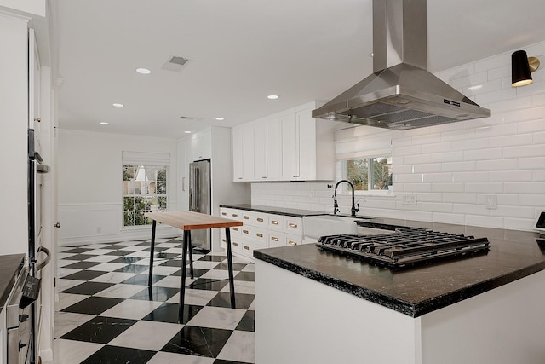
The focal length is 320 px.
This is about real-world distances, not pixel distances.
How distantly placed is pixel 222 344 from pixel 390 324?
1.76 metres

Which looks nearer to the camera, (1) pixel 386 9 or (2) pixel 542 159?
(1) pixel 386 9

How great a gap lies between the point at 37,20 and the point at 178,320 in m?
2.34

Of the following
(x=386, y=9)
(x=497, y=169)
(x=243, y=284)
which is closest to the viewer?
(x=386, y=9)

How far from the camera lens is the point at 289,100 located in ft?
13.2

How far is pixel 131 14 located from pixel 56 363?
2.31 m

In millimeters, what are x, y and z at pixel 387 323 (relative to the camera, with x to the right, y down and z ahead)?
(353, 436, 992)

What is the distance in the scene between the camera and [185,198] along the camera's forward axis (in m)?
7.02

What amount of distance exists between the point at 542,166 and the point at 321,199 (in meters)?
2.42

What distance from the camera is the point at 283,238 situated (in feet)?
13.6

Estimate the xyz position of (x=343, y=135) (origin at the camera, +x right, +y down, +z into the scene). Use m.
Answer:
(0.90, -0.58, 4.08)

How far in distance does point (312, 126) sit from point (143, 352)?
2976mm

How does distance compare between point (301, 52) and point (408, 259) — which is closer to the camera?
point (408, 259)

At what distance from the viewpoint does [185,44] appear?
2.46 m

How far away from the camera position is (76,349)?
7.57 feet

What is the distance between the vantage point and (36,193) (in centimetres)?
153

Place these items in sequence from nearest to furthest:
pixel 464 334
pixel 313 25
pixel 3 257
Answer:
pixel 464 334 < pixel 3 257 < pixel 313 25

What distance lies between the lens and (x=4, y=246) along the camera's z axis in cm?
141

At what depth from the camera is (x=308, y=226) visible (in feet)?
10.8

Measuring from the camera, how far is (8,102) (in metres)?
1.43

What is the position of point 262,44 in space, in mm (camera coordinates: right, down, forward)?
(-75, -1045, 2453)

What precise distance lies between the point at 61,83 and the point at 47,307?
2.00 metres

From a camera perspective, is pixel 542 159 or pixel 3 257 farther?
pixel 542 159
